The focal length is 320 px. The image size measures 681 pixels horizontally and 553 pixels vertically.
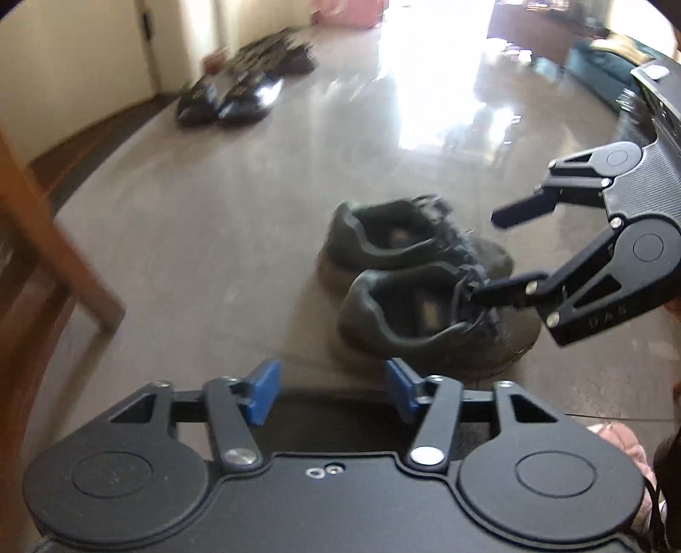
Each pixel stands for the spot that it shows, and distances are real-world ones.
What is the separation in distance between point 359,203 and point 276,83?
489mm

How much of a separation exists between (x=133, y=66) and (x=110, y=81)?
0.271 feet

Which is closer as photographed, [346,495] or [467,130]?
[346,495]

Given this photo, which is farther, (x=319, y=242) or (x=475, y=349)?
(x=319, y=242)

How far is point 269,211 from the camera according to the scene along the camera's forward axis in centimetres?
41.9

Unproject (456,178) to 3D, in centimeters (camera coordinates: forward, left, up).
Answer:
(47.4, -20.1, 18.6)

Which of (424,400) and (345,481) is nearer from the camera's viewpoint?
(345,481)

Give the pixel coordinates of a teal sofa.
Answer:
(604, 68)

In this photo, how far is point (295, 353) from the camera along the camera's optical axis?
306 mm

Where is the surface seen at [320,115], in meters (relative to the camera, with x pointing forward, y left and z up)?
(0.588, 0.031, 0.365)

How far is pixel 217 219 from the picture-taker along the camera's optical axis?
0.41 metres

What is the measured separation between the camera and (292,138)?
0.53m

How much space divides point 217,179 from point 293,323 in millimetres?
295

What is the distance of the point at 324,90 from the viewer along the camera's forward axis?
2.209ft

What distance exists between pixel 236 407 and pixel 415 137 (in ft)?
1.95

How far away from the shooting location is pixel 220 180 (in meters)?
0.46

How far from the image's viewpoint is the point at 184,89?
594mm

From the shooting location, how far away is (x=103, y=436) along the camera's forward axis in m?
0.05
